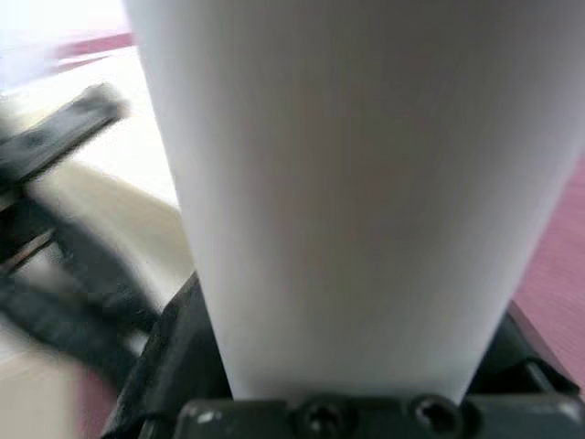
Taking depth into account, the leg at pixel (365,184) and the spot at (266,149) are 0.5 inches apart.
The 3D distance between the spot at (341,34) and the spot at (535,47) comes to 0.8 inches.
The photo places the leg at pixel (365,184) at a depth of 1.8 inches.
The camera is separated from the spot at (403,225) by 1.9 inches.
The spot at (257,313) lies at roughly 2.4 inches from the camera.
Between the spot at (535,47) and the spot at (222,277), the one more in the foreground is the spot at (535,47).
